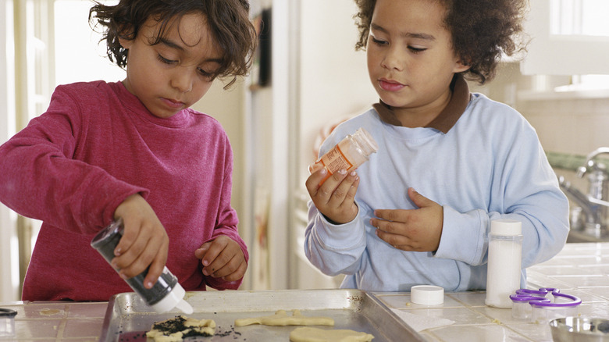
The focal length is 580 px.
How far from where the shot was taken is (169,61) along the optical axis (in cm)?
101

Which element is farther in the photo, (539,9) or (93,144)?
(539,9)

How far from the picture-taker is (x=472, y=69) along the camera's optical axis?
118cm

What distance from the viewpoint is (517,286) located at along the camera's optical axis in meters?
0.89

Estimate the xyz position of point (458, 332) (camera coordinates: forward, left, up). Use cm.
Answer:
(77, -20, -21)

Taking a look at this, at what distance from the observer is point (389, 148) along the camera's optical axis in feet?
3.59

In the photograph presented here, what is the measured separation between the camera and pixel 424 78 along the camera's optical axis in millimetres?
1018

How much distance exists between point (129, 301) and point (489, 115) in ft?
2.26

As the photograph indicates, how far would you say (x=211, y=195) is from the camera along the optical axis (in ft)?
3.90

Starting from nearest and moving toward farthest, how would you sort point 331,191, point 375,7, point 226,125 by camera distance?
point 331,191
point 375,7
point 226,125

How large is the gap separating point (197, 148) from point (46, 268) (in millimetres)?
354

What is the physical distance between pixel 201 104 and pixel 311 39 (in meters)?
1.31

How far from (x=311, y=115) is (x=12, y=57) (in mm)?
1287

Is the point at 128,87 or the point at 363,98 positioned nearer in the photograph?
the point at 128,87

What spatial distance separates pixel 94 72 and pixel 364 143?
3189mm

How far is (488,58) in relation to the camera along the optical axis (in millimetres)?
1151

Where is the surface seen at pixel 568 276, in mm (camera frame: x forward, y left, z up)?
(1202, -542, -216)

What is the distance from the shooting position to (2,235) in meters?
2.35

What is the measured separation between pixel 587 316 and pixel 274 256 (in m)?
2.08

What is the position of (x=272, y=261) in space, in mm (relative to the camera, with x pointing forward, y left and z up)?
(2818, 152, -435)

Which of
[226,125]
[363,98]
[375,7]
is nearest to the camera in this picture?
[375,7]

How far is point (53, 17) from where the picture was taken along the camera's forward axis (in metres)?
3.64

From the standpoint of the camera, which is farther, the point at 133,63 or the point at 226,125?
the point at 226,125
